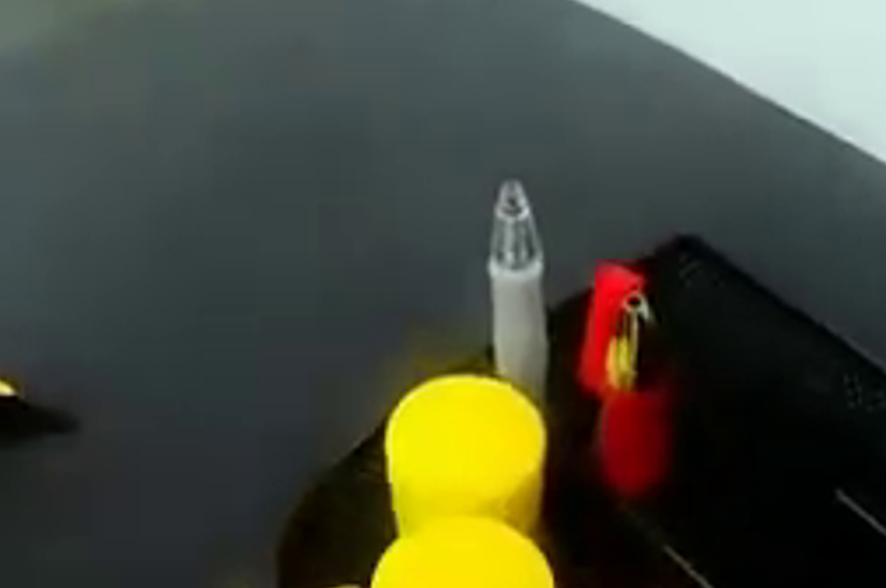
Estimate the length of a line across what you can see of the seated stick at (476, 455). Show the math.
Real span ~ 2.9 cm
Edge pixels: (386, 453), (543, 457)
Apparent span = sqrt((543 - 386)**2 + (457 - 453)**2) = 157 px
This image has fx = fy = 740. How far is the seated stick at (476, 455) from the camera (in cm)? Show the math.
Distance from the camera = focal length * real span / apparent span = 740 * 2.9 / 157 = 13.7 cm
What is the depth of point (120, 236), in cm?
37.4
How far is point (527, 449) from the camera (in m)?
0.132
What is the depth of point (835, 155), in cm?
41.9
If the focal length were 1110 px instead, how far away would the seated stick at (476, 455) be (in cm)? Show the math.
Distance from the camera = focal length * real span / apparent span = 1110 * 2.9 / 157 = 20.5 cm
